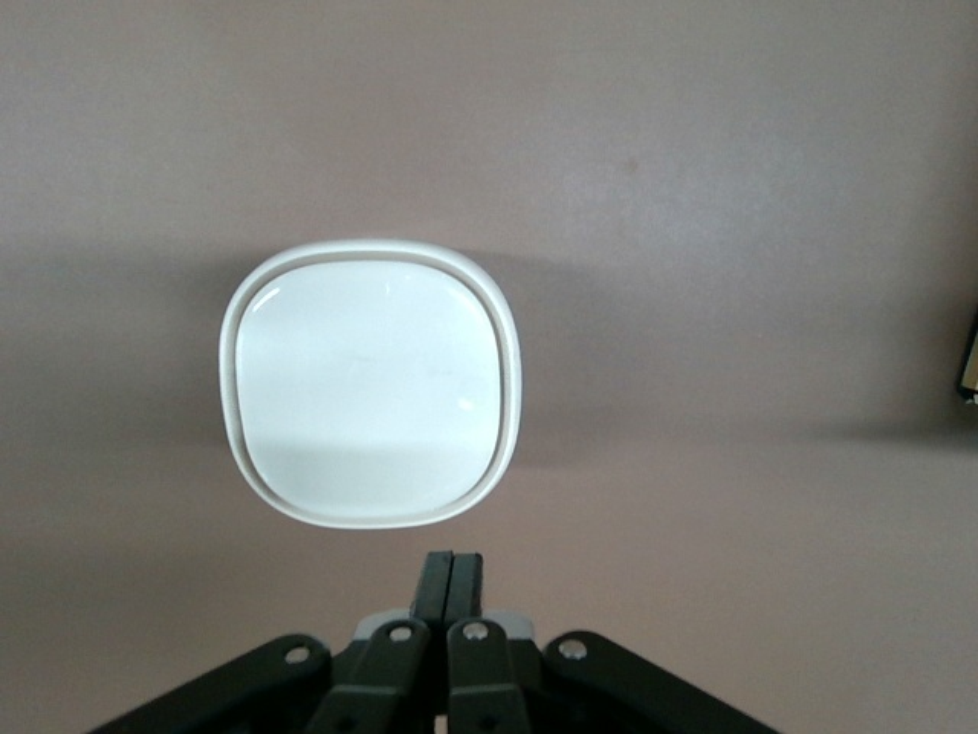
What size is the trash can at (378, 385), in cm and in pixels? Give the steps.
True size: about 13.2 cm
Edges: (220, 385), (521, 385)
Size in pixels = 521 - 220 = 301 px
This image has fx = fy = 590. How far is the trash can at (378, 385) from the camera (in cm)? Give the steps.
Depth = focal length * true size / size in pixels = 590 * 13.2 / 301 = 25.9 cm
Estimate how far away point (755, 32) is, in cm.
35.9
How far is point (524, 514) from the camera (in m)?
0.427
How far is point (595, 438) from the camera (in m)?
0.415
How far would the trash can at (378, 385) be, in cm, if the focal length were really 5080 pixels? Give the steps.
Depth = focal length * true size / size in pixels = 5080 * 13.2 / 301 = 222.8 cm
